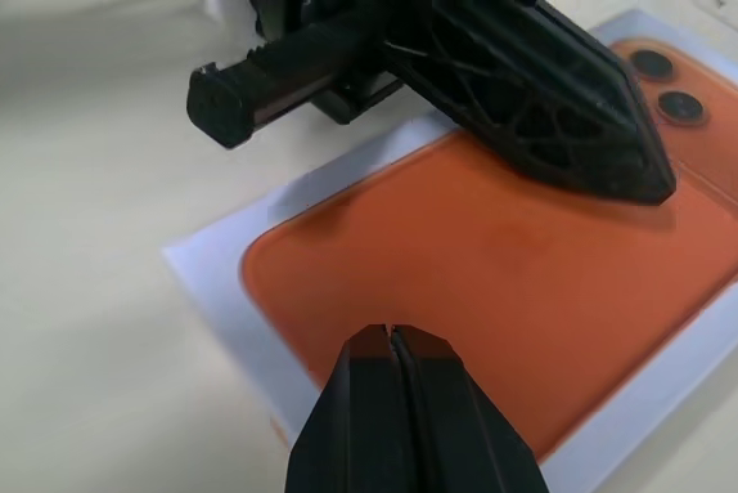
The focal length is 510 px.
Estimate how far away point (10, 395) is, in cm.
12.2
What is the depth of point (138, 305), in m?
0.129
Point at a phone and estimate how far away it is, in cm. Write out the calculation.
Location: (553, 288)
Endpoints: (472, 139), (610, 394)
Apparent size = sqrt((610 - 472)**2 + (394 - 139)**2) = 290 px
Physical size ~ 7.4 cm
Distance from the camera = focal length * physical size / apparent size = 510 * 7.4 / 290 = 13.0 cm
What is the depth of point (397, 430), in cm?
6.6
